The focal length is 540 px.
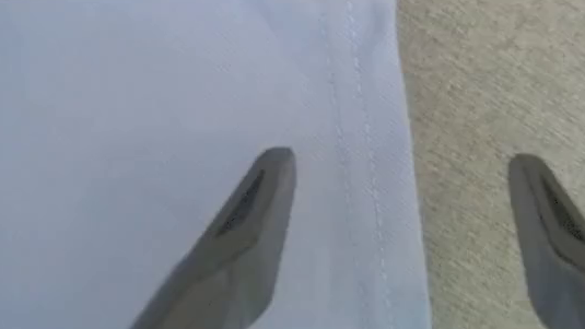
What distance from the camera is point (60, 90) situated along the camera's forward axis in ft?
0.42

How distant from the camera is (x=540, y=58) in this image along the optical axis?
0.13m

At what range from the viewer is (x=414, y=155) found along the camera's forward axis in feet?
0.42

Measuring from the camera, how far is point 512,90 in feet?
0.43

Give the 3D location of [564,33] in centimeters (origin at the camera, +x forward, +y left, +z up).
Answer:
(13.0, -7.1, 3.4)

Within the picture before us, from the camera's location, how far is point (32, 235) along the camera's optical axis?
131 millimetres

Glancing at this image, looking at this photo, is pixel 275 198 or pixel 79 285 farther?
pixel 79 285

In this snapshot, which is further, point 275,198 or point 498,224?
point 498,224

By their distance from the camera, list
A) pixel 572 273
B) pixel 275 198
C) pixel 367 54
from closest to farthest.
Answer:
pixel 572 273
pixel 275 198
pixel 367 54

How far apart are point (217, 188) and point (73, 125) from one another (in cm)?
3.5

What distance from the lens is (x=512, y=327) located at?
13.1 centimetres

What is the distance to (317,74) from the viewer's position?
0.13m

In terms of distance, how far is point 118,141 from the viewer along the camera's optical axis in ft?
0.43

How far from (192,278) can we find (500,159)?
83 mm

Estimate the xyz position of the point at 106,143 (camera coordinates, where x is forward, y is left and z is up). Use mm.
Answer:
(130, 41, 5)

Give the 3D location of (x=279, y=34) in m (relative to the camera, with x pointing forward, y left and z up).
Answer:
(0.129, 0.003, 0.031)

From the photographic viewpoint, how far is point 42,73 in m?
0.13

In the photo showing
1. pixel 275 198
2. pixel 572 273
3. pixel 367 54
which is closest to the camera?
pixel 572 273

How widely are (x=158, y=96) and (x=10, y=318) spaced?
59mm

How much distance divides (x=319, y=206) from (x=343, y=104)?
25 millimetres

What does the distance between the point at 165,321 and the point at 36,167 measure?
0.231 feet

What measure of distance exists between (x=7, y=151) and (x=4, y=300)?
0.03 meters

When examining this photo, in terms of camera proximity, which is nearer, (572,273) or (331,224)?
(572,273)
